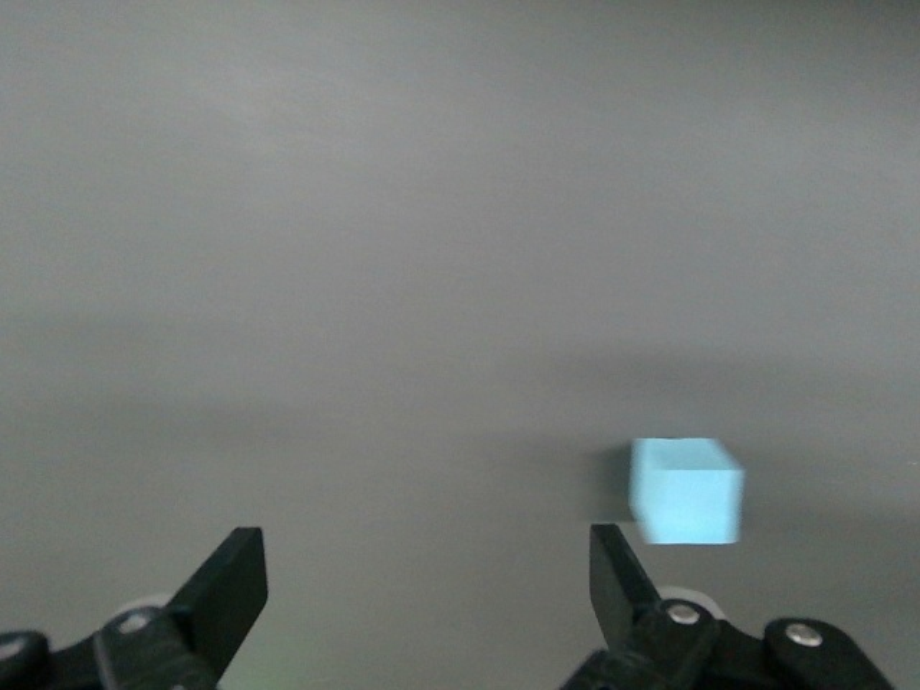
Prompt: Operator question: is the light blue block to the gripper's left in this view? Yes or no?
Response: no

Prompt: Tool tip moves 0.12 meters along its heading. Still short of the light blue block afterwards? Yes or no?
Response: yes

